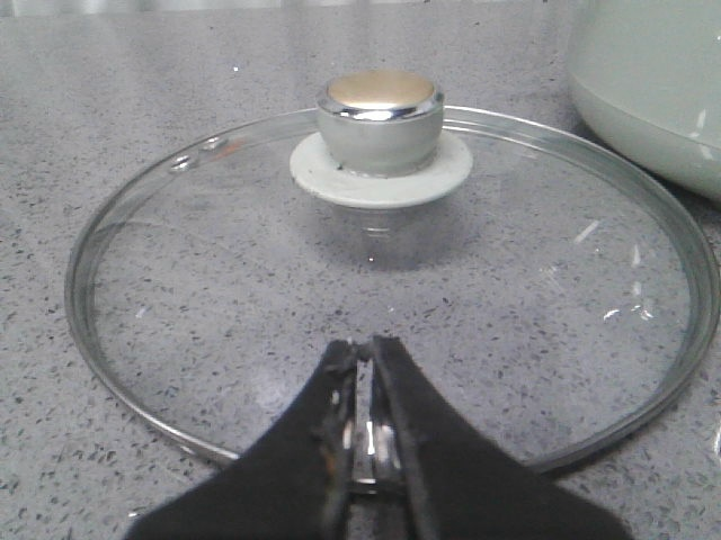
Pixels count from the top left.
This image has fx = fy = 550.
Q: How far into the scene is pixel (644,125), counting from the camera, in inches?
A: Approximately 9.2 in
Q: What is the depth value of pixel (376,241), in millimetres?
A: Approximately 234 mm
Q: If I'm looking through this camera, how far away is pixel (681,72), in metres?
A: Approximately 0.214 m
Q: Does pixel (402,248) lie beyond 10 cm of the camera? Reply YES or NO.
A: YES
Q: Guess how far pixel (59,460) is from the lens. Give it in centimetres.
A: Approximately 15.3 cm
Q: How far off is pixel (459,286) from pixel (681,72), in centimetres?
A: Approximately 11.8 cm
